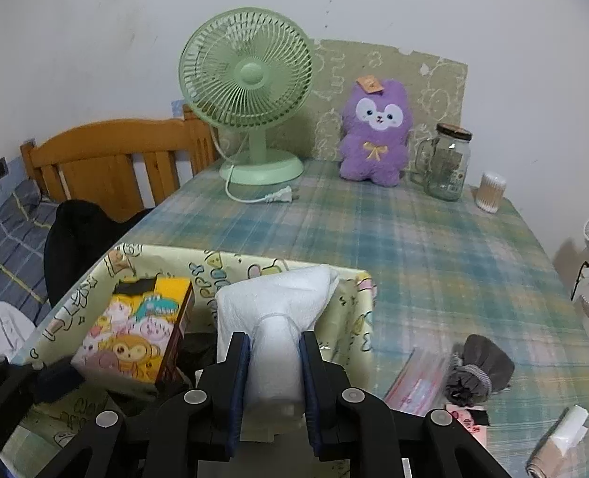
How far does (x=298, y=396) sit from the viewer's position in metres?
0.083

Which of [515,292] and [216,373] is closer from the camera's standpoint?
[216,373]

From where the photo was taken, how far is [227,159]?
58.8cm

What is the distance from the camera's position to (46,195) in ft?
2.898

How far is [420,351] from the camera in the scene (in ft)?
0.787

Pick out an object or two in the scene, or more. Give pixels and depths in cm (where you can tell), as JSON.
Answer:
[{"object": "purple plush toy", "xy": [375, 133], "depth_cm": 50.3}, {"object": "pink packet", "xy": [415, 381], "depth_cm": 19.9}, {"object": "green fan", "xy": [248, 81], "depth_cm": 38.9}, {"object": "small roll", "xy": [557, 443]}, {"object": "glass jar", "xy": [444, 160]}, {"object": "cotton-swab tub", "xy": [490, 191], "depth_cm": 47.6}]

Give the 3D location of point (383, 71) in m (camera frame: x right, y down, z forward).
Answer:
(0.190, -0.354, 0.516)

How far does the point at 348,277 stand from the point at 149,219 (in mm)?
372

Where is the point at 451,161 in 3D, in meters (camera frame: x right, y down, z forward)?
(0.296, -0.151, 0.475)

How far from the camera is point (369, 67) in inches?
20.38

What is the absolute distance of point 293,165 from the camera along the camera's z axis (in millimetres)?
573

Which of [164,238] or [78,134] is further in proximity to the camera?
[78,134]

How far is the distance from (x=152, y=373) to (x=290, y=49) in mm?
456

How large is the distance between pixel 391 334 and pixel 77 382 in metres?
0.258

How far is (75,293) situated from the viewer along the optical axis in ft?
0.513

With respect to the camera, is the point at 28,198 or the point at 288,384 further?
the point at 28,198

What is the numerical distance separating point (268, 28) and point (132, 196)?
2.217 ft

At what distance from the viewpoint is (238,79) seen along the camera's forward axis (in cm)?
38.7
